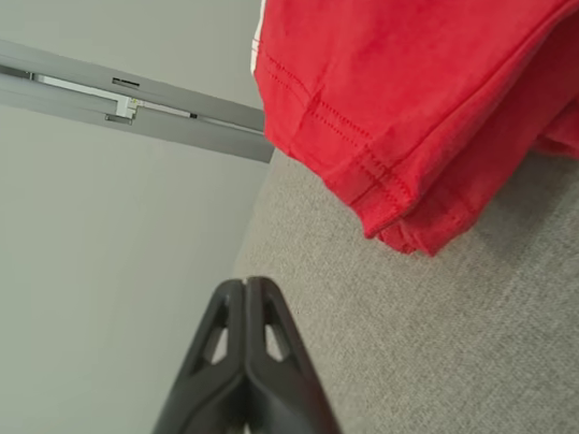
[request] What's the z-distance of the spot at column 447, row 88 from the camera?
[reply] Approximately 144 mm.
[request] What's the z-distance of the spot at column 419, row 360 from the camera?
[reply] Approximately 210 mm.
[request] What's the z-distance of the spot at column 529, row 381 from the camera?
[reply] Approximately 170 mm.
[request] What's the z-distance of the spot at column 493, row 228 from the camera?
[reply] Approximately 195 mm.
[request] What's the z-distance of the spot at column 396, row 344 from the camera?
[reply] Approximately 223 mm.
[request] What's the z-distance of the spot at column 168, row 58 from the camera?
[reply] Approximately 580 mm.
